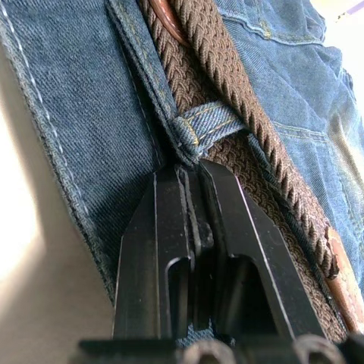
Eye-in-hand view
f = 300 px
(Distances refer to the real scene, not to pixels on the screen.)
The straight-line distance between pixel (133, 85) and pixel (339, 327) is 10.3 centimetres.
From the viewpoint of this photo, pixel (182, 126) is 8.7 centimetres away.
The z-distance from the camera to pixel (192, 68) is 10.3 centimetres.
